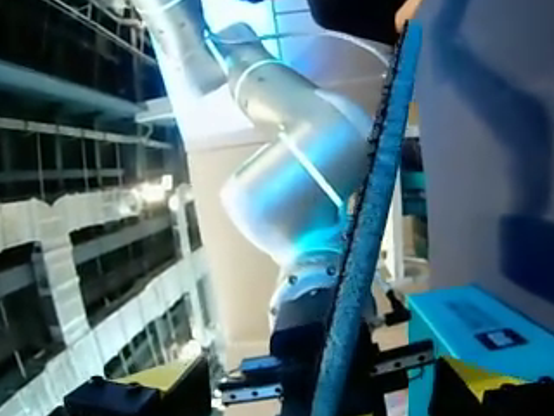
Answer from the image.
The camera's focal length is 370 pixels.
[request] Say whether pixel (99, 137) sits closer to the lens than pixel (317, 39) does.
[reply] no
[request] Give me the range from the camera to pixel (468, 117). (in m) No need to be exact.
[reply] about 0.6m
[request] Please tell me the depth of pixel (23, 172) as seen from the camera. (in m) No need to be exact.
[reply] about 3.7m
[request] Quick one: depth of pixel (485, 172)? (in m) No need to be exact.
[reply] about 0.5m
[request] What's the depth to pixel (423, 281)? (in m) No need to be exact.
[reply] about 1.7m
